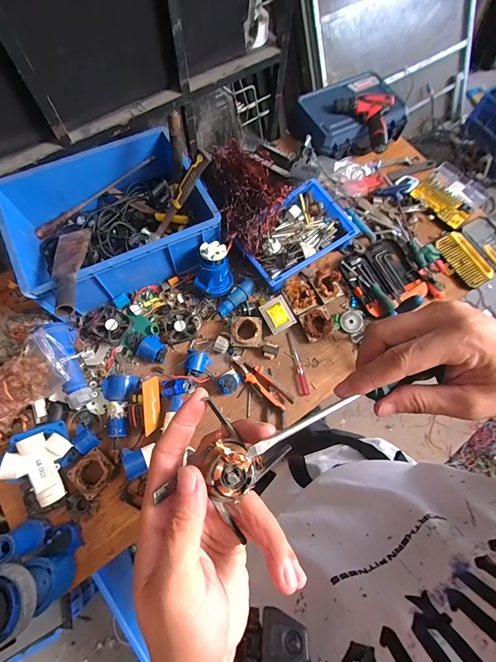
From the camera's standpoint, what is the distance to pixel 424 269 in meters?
0.98

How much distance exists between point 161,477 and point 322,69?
82.06 inches

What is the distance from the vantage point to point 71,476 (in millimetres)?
702

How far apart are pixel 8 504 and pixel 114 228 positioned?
724 mm

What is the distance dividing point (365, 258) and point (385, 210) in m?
0.22

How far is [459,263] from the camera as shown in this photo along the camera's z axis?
1.02 m

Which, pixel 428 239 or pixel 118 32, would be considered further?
pixel 428 239

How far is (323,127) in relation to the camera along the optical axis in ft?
3.37

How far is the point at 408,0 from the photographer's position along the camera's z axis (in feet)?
5.63

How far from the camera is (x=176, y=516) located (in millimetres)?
167

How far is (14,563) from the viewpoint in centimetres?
56.9

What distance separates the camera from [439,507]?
31.6cm

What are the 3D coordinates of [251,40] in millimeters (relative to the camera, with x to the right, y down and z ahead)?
(12, -907, 981)

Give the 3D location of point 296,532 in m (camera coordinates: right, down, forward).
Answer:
(0.058, 0.244, 0.379)

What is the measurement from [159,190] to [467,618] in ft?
3.70

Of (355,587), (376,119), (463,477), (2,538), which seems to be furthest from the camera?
(376,119)

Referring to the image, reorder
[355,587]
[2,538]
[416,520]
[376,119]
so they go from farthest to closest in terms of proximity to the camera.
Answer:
[376,119] → [2,538] → [416,520] → [355,587]

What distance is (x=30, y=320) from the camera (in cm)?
83.1

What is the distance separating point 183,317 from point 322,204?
52.5 cm

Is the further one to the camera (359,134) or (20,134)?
(359,134)

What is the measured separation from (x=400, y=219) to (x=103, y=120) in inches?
37.13

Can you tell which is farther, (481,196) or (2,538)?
(481,196)

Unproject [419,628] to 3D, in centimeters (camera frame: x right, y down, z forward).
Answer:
(11.5, 19.9, 21.0)
